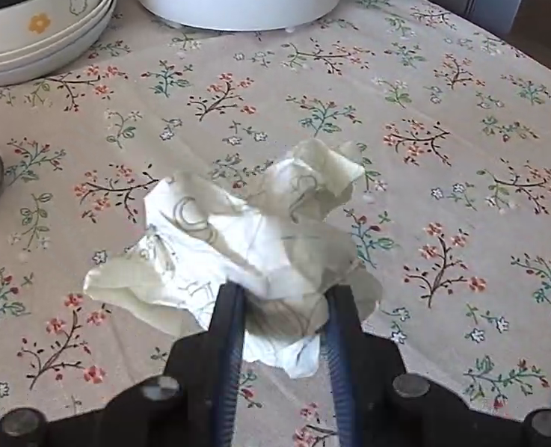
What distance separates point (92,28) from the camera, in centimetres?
33.5 cm
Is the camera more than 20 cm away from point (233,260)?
No
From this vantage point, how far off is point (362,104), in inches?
13.6 in
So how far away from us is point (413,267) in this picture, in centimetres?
25.9 cm
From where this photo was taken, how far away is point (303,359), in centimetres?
12.6 cm
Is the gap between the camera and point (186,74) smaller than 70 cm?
Yes
